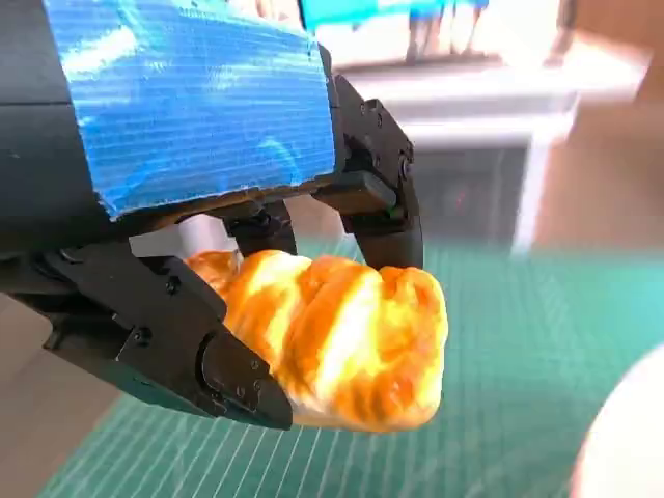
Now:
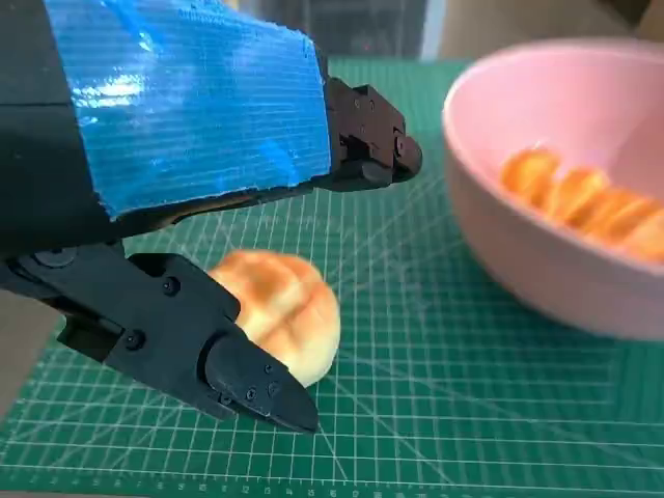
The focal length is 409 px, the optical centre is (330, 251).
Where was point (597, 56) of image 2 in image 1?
out of view
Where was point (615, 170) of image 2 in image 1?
out of view
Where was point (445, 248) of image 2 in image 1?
out of view
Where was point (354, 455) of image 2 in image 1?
out of view
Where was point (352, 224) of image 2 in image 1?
out of view
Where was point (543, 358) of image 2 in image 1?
out of view
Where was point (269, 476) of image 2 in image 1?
out of view
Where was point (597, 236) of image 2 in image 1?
out of view
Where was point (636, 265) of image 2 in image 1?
out of view
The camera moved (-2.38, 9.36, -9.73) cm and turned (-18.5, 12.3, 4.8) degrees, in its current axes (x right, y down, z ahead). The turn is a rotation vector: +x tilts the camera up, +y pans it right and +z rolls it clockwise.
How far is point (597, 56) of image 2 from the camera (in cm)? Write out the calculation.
In image 1: out of view, so can't triangulate
Depth by eye ≈ 25.5 cm
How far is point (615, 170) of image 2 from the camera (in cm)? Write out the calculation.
In image 1: out of view, so can't triangulate
Depth by eye ≈ 27.6 cm
